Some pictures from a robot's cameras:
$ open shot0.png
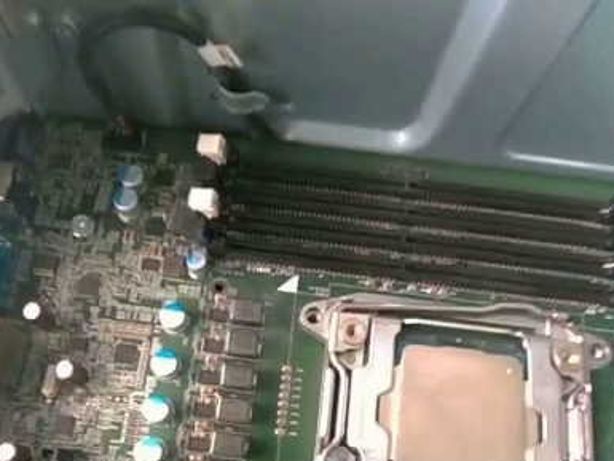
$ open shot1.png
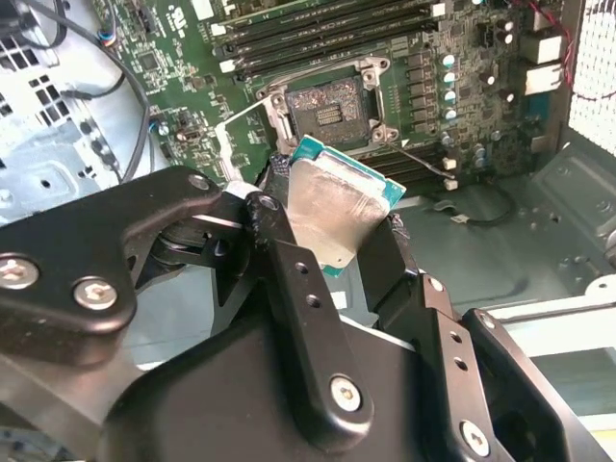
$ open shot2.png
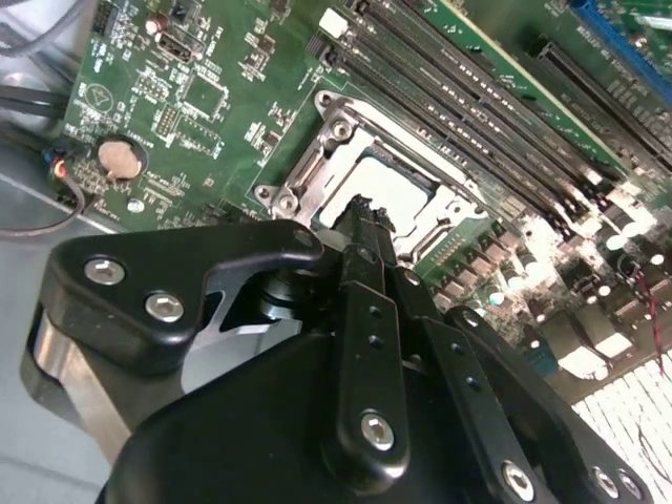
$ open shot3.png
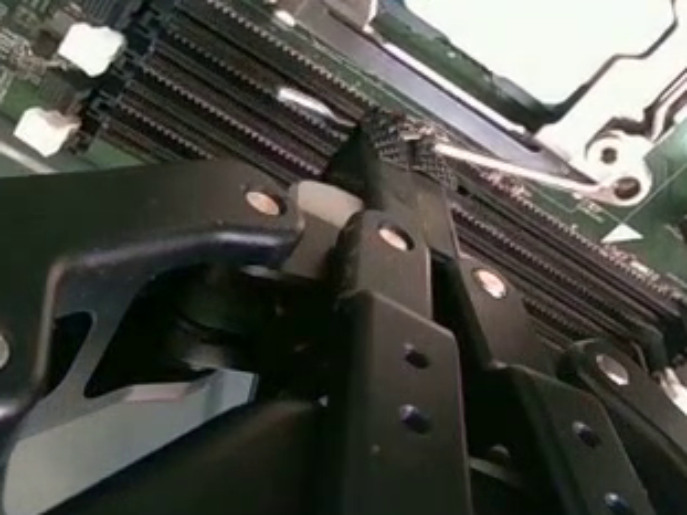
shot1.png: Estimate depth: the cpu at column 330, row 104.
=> about 29.4 centimeters
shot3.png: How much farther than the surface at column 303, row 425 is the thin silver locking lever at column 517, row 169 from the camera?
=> about 9.6 centimeters
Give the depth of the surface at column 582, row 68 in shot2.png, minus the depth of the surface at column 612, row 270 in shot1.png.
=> -4.0 centimeters
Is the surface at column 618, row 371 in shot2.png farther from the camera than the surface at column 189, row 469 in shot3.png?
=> yes
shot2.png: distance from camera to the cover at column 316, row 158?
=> about 19.1 centimeters
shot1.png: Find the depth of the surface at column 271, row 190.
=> about 13.3 centimeters
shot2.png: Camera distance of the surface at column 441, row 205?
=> about 20.3 centimeters
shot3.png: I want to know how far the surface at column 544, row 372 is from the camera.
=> about 11.0 centimeters
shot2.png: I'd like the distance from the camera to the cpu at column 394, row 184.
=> about 19.6 centimeters
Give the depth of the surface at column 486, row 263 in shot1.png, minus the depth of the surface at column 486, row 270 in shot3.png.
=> 13.5 centimeters
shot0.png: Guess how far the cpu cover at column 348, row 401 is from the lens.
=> about 19.4 centimeters
